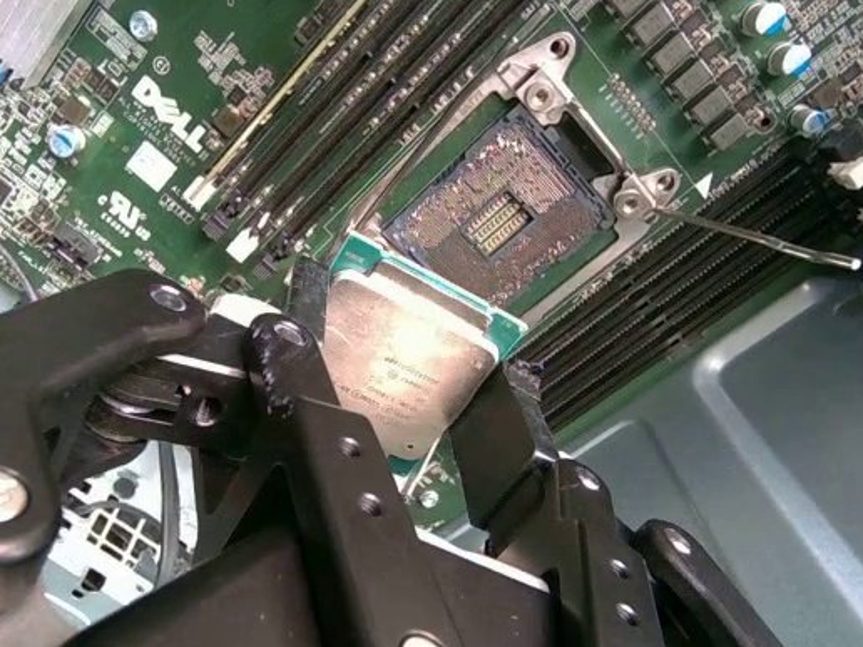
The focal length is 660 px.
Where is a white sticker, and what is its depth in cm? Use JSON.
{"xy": [151, 166], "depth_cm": 21.9}
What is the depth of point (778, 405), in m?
0.213
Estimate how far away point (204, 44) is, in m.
0.199
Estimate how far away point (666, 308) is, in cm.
23.5
